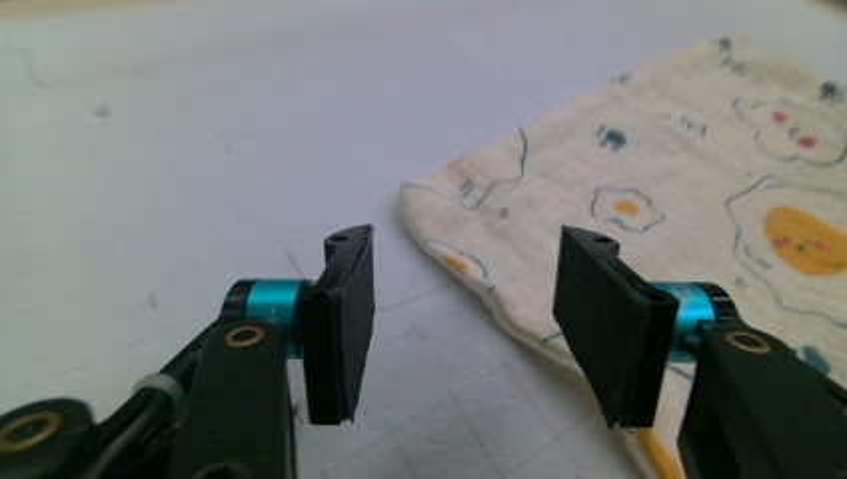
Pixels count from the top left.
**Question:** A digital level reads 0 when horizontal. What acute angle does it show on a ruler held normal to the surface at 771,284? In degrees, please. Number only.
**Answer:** 90

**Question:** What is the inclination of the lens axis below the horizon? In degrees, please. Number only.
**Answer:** 51

